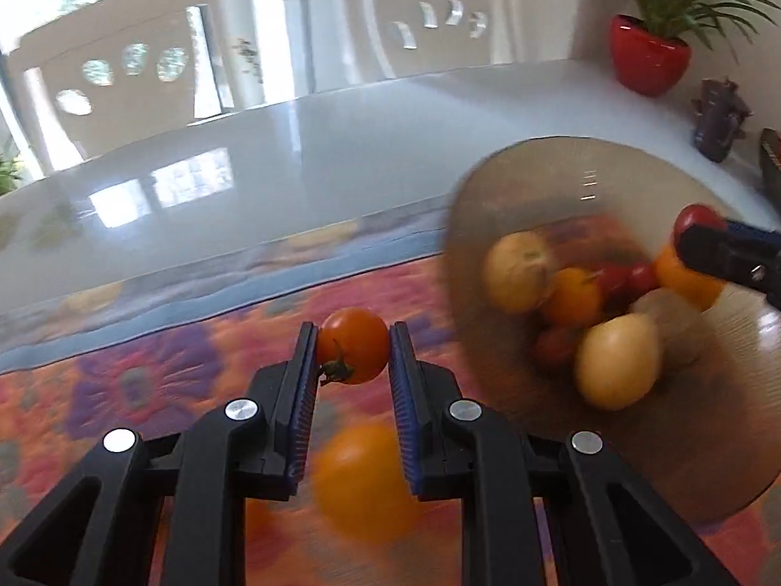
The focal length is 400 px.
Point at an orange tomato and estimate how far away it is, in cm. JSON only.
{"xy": [354, 353], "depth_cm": 10.8}
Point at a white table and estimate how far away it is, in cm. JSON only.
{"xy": [287, 146], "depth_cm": 40.3}
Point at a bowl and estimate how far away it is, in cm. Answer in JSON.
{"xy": [545, 177], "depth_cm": 26.9}
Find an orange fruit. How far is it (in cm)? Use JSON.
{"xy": [359, 483], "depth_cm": 13.7}
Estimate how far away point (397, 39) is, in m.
0.590
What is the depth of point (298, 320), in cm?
24.1
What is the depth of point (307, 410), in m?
0.089
